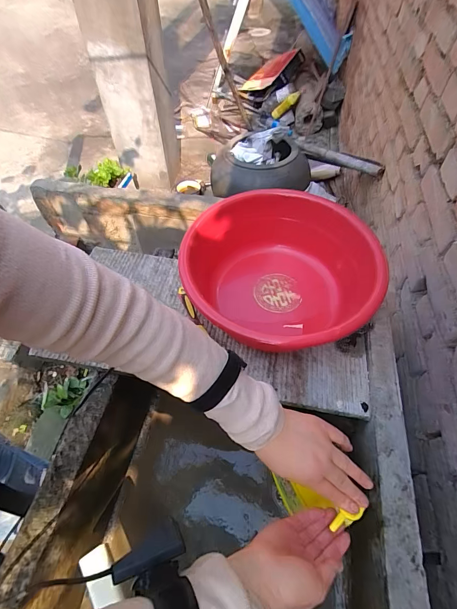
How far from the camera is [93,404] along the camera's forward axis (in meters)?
0.536

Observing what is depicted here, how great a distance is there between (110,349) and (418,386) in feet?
1.994

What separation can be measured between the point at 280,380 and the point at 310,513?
19.7 centimetres

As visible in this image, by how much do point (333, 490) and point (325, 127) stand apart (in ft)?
7.910

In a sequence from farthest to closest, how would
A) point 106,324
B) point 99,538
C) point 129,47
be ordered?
1. point 129,47
2. point 99,538
3. point 106,324

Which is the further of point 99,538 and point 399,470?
point 99,538

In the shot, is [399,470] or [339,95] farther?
[339,95]

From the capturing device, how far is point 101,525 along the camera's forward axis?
571 mm

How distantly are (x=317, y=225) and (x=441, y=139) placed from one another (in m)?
0.319

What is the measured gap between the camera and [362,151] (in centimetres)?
134.5

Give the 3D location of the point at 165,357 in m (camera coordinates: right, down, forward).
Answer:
(-0.062, 0.052, 0.314)

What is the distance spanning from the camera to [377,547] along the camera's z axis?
0.443 m

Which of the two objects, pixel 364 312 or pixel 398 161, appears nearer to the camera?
pixel 364 312

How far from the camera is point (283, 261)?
0.717 m

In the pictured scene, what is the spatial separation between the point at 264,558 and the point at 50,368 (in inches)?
51.39

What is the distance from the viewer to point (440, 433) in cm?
55.3

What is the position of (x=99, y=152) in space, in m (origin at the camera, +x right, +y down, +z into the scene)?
(-0.917, -1.086, 2.285)

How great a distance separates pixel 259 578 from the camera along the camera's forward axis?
12.81 inches

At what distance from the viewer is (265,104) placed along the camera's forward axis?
7.903ft

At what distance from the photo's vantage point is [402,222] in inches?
33.10

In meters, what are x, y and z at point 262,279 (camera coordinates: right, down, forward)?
(0.073, -0.054, 0.683)

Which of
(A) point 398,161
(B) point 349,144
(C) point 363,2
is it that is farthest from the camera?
(C) point 363,2

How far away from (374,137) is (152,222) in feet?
2.948
